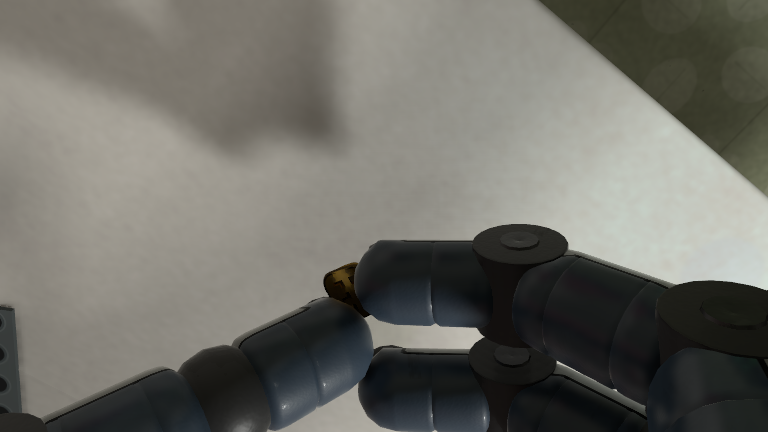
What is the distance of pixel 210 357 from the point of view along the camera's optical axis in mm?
92

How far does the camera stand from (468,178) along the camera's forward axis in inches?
5.78

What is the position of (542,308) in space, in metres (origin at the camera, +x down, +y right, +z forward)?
(0.014, 0.024, 0.086)

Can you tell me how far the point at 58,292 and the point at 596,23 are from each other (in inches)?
31.63

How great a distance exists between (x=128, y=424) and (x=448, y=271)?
53 millimetres

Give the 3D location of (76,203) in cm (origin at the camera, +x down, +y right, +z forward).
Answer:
(-0.3, -8.0, 14.8)

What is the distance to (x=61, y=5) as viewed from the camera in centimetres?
13.0

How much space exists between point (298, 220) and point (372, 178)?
23 mm

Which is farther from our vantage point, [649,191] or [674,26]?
[674,26]

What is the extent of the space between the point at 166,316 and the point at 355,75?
3.41 inches

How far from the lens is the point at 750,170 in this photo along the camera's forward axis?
882 millimetres

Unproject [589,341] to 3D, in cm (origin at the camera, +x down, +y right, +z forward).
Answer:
(1.8, 2.9, 8.0)

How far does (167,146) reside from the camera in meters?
0.143

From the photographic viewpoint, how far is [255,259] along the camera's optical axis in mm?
155

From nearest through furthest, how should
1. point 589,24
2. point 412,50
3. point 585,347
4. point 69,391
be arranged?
point 585,347 → point 412,50 → point 69,391 → point 589,24

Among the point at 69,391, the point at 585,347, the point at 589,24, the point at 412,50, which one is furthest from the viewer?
the point at 589,24

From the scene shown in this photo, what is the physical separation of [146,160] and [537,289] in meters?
0.104

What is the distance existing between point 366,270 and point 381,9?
0.213 ft

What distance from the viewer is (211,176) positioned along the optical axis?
146 millimetres

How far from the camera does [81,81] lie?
0.448ft

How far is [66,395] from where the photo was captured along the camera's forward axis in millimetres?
171

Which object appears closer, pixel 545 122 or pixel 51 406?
pixel 545 122

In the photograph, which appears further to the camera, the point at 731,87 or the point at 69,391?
the point at 731,87
